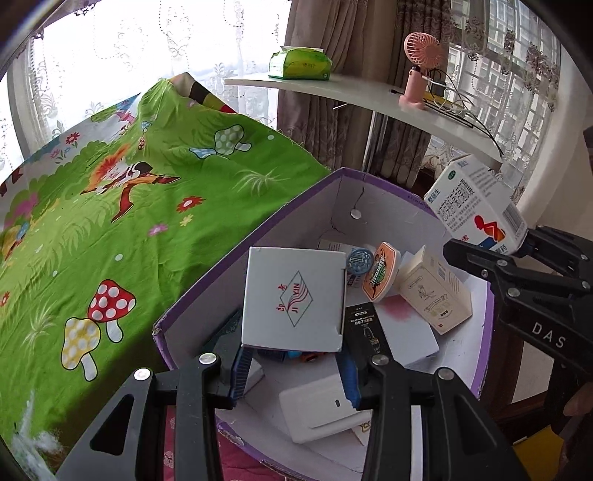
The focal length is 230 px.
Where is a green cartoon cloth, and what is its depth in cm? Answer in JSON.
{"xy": [130, 204], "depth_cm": 25.5}
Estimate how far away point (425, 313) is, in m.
0.234
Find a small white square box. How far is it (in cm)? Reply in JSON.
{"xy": [295, 289], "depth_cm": 8.5}
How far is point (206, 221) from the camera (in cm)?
22.4
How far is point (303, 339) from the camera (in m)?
0.081
